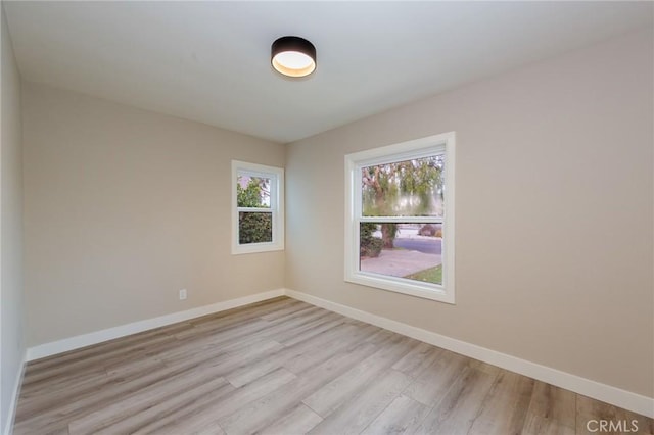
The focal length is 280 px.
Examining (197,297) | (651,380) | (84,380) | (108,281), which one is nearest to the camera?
(651,380)

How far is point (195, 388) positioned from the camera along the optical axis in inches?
81.0

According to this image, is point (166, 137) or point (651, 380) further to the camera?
point (166, 137)

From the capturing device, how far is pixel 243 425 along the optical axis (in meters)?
1.70

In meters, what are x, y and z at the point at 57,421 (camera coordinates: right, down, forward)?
(-1.69, 1.28, 1.72)

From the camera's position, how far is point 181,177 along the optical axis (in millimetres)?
3387

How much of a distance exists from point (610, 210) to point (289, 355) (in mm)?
2720

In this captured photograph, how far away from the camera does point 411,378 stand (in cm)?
220

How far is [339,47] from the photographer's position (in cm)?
200

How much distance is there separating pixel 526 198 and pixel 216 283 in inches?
141

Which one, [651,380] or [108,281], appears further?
[108,281]

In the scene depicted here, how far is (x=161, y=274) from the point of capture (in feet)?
10.6

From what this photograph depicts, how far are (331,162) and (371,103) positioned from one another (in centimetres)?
103

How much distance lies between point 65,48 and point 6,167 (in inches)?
38.9

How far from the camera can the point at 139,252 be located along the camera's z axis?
3.07 metres

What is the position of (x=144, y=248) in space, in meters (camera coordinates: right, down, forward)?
(-2.06, 0.35, 3.11)

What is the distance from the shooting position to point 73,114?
2.68 metres

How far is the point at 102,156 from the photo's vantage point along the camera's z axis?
2840 mm

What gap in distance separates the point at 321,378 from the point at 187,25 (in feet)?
8.86

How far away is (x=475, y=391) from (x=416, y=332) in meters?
0.89

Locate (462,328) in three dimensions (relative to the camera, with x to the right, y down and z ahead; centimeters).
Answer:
(126, 104, 257)

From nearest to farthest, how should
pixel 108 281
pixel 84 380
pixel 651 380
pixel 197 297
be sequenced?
1. pixel 651 380
2. pixel 84 380
3. pixel 108 281
4. pixel 197 297

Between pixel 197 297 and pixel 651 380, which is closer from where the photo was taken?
pixel 651 380
